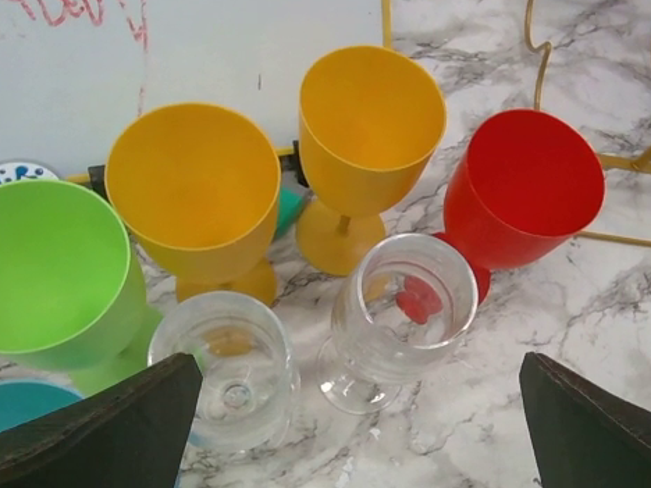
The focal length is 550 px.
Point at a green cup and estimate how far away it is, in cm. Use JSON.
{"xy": [38, 273], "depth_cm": 29.2}
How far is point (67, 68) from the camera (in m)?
0.365
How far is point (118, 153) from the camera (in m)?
0.268
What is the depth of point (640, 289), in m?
0.493
